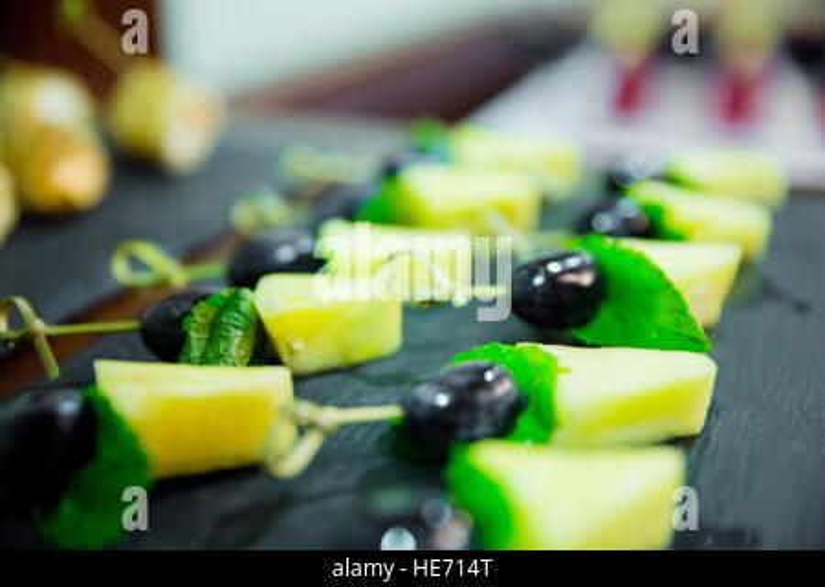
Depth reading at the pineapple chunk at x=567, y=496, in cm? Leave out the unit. 21.3
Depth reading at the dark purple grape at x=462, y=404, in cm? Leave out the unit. 22.9
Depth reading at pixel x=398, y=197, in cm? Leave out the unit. 34.3
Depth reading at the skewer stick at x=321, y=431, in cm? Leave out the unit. 22.4
